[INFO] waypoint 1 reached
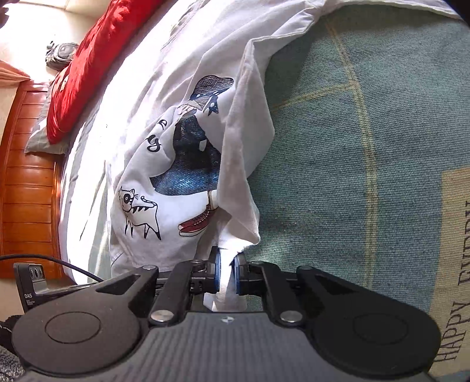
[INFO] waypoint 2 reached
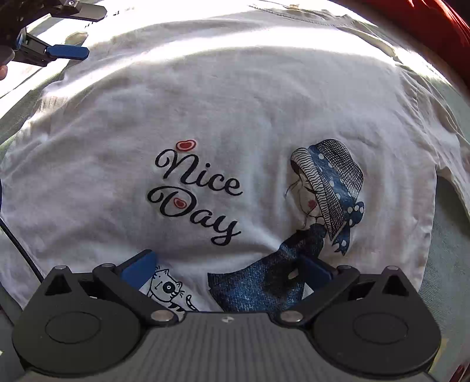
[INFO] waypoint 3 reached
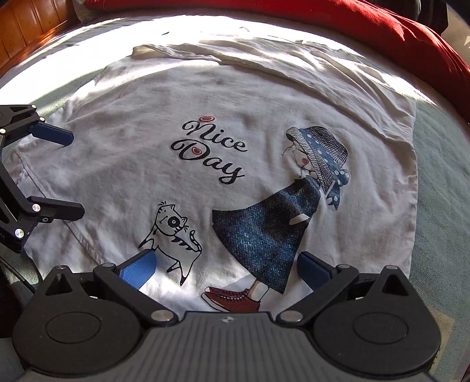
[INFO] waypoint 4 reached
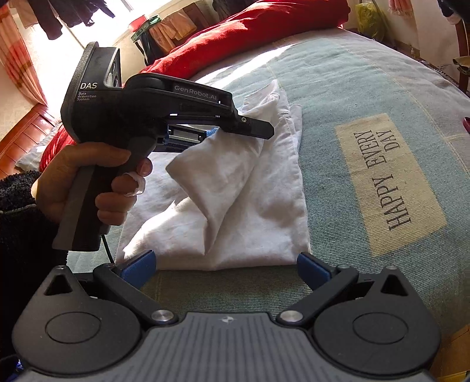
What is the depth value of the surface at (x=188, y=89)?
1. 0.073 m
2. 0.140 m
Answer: 2
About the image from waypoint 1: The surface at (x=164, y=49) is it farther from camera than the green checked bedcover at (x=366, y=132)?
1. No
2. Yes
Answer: 2
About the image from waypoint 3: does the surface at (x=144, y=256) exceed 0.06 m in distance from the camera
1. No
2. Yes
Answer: 2
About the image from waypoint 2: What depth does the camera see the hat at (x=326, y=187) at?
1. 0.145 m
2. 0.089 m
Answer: 1
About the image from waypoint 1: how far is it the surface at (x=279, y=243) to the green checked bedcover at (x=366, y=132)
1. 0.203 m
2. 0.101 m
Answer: 2
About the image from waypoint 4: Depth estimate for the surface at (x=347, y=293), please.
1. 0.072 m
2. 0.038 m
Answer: 1
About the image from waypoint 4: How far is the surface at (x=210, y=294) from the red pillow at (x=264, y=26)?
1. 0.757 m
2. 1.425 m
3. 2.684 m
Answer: 1
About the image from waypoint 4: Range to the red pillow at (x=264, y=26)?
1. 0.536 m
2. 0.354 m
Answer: 1
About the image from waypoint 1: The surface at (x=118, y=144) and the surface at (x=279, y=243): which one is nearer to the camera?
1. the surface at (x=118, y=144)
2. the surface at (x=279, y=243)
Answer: 2
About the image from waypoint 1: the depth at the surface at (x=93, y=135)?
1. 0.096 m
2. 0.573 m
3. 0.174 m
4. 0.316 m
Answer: 2
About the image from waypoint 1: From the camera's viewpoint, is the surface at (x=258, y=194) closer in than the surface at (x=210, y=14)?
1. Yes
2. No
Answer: 1
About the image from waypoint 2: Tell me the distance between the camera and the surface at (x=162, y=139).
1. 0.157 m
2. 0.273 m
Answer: 1
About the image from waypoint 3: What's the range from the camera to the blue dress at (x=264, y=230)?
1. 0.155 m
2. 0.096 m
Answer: 1
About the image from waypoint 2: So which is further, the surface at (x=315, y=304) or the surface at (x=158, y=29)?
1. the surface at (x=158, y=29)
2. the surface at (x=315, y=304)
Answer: 1
